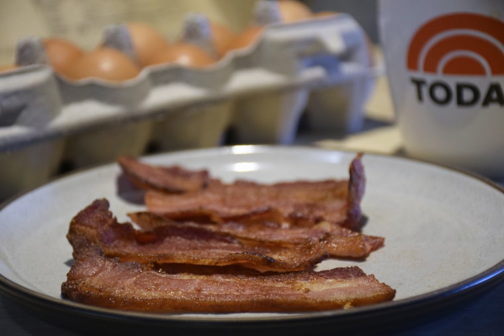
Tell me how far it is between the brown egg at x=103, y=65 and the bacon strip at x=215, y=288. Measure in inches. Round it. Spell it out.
nine inches
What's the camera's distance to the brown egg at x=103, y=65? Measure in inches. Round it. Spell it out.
twenty-five inches
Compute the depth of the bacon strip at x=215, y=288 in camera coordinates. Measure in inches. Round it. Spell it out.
eighteen inches
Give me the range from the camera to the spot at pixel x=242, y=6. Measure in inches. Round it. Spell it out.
thirty-two inches
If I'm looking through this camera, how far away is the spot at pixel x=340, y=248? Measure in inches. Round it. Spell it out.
twenty inches
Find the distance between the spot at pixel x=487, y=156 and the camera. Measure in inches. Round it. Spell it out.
twenty-four inches
